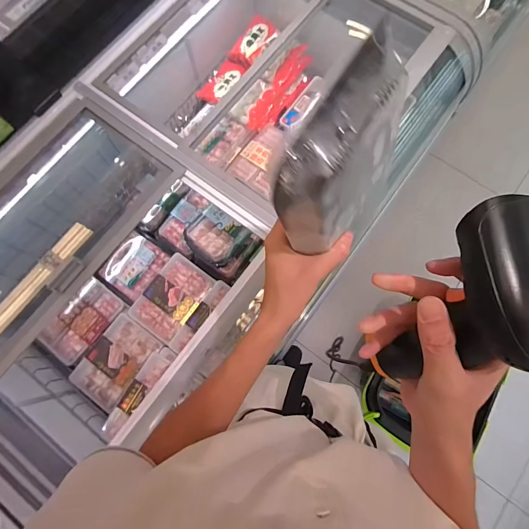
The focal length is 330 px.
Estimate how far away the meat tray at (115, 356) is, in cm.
94.4
